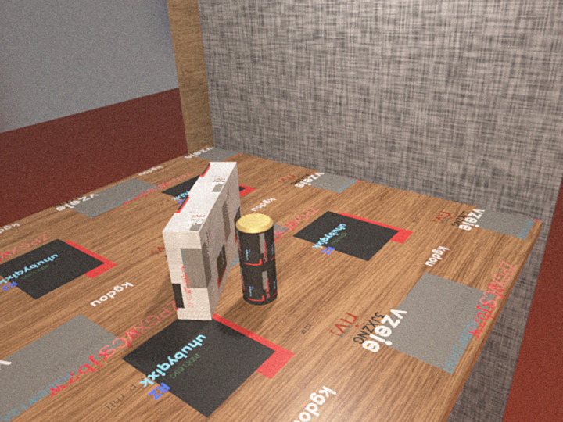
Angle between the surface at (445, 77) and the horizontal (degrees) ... 90
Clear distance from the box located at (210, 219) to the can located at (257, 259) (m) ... 0.037
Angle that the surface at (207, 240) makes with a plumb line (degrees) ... 0
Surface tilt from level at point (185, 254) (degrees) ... 90
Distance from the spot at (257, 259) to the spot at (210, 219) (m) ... 0.088
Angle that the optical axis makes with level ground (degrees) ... 27
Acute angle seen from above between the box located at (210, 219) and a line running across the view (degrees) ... 84
